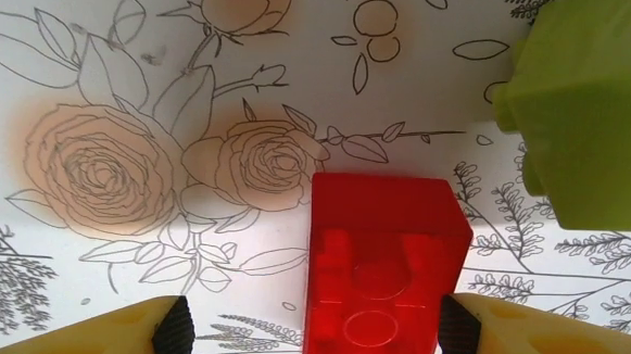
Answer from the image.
Query: A cursor meant for the green brick at (591, 109) was placed on the red brick at (379, 288) by mistake. Which direction, as seen in this photo, corrects it: left or right?
Result: right
Query: If a vertical line is drawn on the image halfway between the red brick at (379, 288) and the green brick at (591, 109), is the green brick at (591, 109) to its left or right?
Result: right
Query: If the image is revealed gradually from the bottom up, which of the green brick at (591, 109) or the red brick at (379, 288) appears last?
Result: the green brick
